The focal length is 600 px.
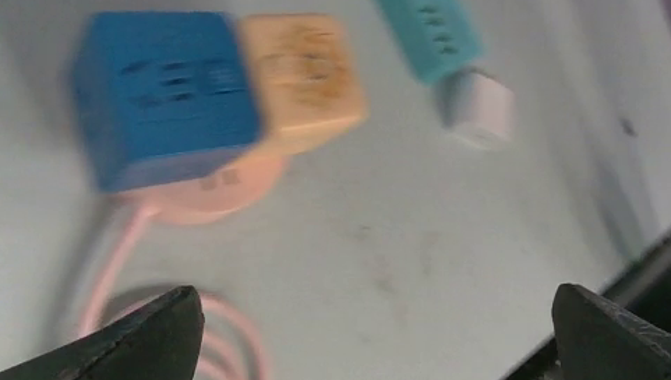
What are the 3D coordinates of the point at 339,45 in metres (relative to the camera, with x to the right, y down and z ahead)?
(0.003, -0.070, 0.298)

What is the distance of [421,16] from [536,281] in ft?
0.74

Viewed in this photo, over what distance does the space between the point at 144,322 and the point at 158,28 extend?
16.1 centimetres

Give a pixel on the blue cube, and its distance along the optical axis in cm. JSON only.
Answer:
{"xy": [161, 97], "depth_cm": 24.2}

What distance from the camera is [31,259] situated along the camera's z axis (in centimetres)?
28.4

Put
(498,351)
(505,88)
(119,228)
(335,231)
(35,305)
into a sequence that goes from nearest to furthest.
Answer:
(35,305)
(119,228)
(335,231)
(498,351)
(505,88)

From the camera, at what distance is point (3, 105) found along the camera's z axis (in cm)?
29.3

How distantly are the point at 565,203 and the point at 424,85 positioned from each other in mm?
176

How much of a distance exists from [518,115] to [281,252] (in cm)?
26.0

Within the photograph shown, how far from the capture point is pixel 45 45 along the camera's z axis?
1.015ft

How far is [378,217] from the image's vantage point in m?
0.40

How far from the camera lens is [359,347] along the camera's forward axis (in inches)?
14.46

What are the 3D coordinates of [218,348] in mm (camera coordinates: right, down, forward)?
(-60, 83, 314)

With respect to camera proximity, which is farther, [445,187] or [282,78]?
[445,187]

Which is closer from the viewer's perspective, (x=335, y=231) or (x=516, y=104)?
(x=335, y=231)

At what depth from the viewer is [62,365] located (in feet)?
0.31

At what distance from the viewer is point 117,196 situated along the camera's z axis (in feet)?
1.01

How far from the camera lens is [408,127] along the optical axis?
0.43 m
